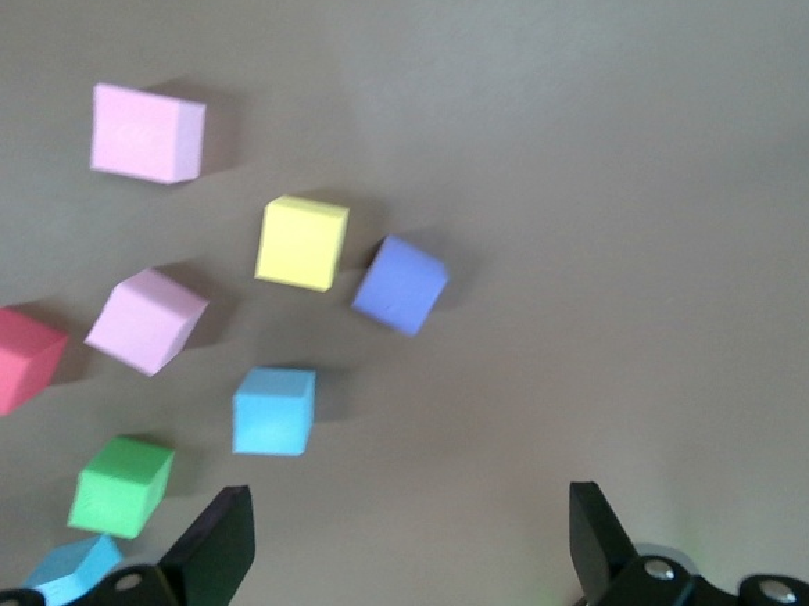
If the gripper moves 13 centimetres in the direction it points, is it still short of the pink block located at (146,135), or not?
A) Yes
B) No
A) Yes
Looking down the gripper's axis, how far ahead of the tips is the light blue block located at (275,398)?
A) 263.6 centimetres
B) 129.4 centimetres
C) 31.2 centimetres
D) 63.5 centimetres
C) 31.2 centimetres
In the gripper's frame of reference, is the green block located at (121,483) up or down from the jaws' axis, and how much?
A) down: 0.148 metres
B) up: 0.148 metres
A) down: 0.148 metres
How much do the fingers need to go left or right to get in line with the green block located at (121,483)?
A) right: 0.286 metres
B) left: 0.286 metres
B) left: 0.286 metres
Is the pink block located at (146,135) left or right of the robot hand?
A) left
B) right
A) left
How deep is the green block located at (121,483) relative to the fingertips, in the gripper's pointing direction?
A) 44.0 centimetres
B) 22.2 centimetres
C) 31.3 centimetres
C) 31.3 centimetres
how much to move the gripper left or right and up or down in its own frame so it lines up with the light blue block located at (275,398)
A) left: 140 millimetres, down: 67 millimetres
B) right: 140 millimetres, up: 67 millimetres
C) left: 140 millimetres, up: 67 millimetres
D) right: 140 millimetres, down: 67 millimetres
A) left: 140 millimetres, down: 67 millimetres
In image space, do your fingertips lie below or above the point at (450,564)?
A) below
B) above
B) above
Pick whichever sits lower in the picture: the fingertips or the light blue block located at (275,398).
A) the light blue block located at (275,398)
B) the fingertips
B) the fingertips
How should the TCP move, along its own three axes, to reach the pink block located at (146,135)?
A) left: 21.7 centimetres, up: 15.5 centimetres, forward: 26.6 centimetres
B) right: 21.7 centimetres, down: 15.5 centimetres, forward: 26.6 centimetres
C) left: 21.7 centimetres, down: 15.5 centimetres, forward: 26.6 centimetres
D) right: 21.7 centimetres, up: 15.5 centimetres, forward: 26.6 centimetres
A) left: 21.7 centimetres, up: 15.5 centimetres, forward: 26.6 centimetres
